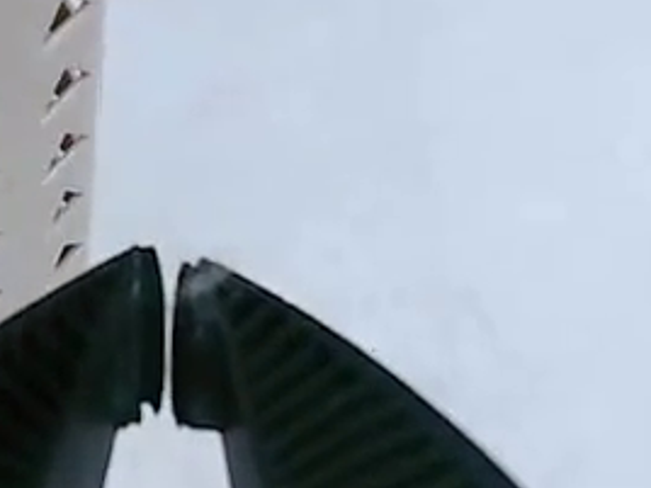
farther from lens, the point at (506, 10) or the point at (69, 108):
the point at (506, 10)
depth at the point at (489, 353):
0.295 m
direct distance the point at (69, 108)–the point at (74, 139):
0.012 m
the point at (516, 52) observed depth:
0.364 m
